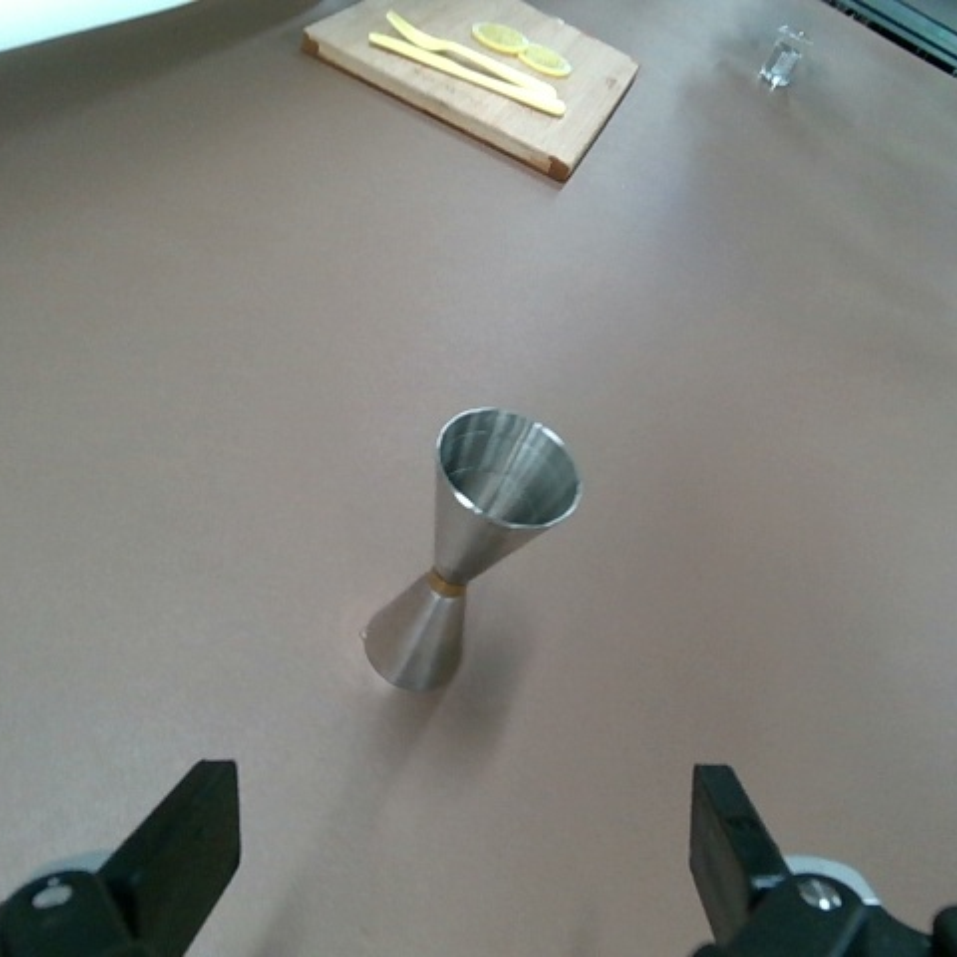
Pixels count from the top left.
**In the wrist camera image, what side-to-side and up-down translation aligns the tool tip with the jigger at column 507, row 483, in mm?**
right: 7mm, up: 55mm

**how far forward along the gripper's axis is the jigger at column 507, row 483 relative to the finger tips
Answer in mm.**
about 100mm

